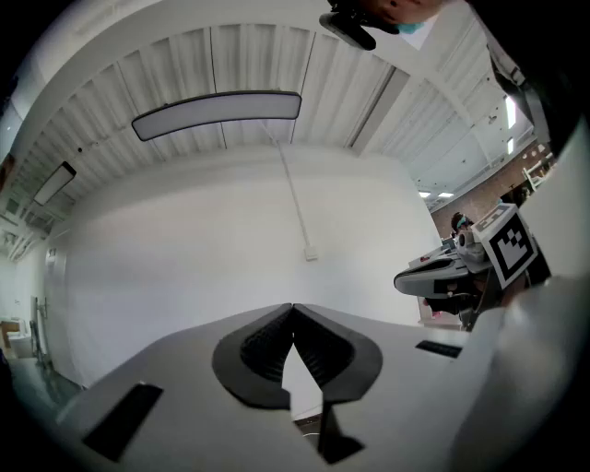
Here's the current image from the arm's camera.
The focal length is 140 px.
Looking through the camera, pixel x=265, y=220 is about 38.6 inches away.
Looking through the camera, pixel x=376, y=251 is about 41.2 inches away.
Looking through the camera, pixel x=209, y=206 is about 37.3 inches away.
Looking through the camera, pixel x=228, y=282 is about 32.0 inches away.
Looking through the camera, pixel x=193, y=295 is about 29.3 inches away.
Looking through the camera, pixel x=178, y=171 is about 39.4 inches away.
